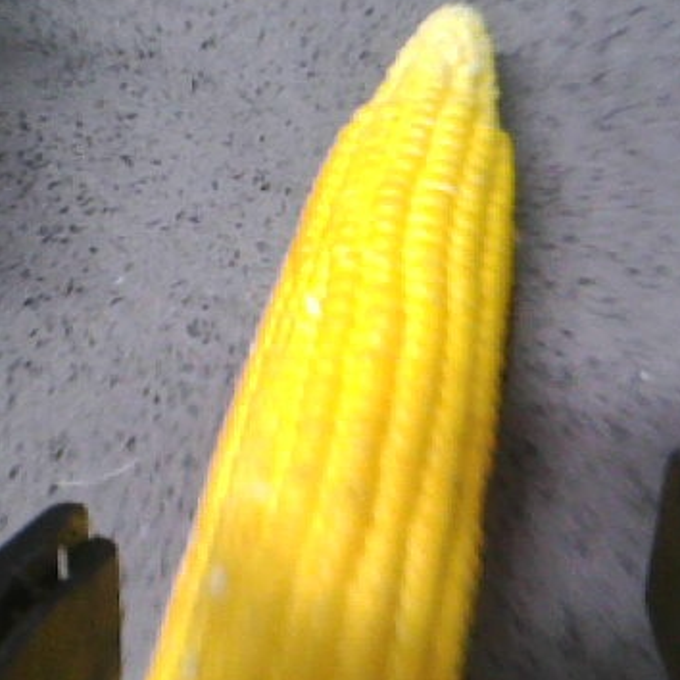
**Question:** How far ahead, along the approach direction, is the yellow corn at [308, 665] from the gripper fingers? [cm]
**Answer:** The yellow corn at [308, 665] is 1.6 centimetres ahead.

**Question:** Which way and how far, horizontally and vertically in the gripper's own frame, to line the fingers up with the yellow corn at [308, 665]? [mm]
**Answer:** Move the gripper 11 millimetres to the left and 29 millimetres down.

